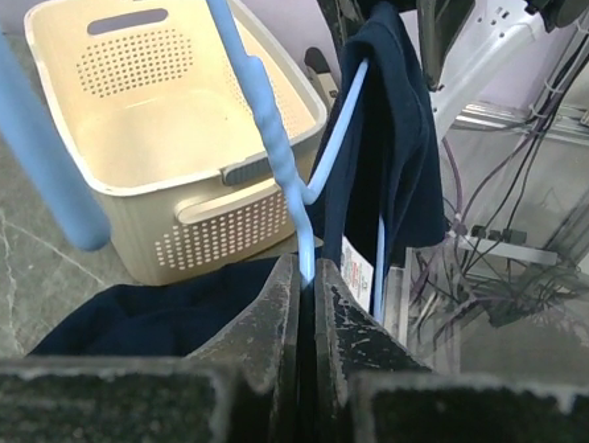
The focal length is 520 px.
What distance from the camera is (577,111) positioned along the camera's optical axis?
3.042 ft

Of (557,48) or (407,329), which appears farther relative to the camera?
(557,48)

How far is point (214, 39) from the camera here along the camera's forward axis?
0.779 metres

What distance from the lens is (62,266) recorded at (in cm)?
64.6

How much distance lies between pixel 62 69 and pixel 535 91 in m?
0.750

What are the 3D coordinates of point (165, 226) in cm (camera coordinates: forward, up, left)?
(53.1, -0.5, 13.0)

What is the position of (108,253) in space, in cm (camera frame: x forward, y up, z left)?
(63.9, -3.8, 22.6)

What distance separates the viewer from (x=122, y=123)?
2.625 feet

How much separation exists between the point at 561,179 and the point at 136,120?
80.9 centimetres

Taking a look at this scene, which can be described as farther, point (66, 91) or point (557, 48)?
point (557, 48)

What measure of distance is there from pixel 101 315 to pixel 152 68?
16.08 inches

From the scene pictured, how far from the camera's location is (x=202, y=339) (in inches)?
21.50

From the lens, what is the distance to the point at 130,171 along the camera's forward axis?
0.742 meters

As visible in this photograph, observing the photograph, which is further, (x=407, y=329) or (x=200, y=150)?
(x=200, y=150)

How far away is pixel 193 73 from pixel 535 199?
72.5 centimetres

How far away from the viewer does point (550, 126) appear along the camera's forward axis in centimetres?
88.2

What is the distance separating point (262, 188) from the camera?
548mm

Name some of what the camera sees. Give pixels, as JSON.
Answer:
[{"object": "shirt", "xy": [402, 134]}, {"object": "blue wire", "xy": [270, 134]}]
